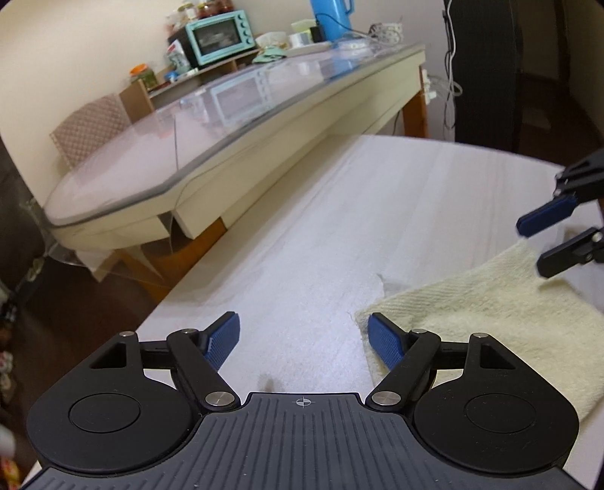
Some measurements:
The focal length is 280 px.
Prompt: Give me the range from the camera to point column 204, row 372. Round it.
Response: 7 centimeters

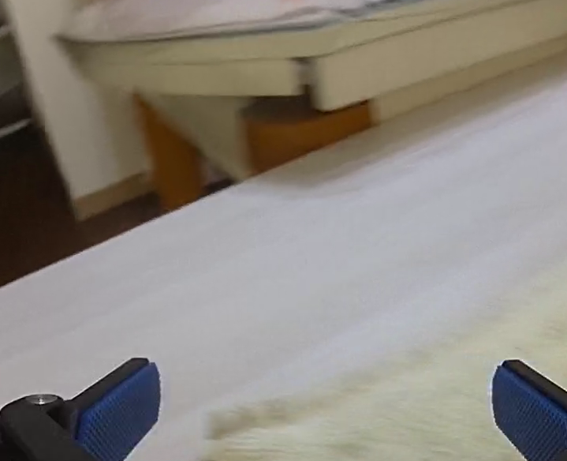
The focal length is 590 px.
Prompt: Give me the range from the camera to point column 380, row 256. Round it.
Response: 29 centimeters

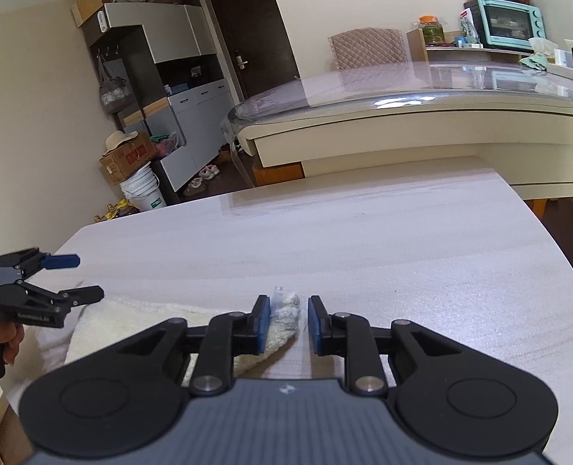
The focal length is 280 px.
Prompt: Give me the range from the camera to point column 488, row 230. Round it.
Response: 17 centimeters

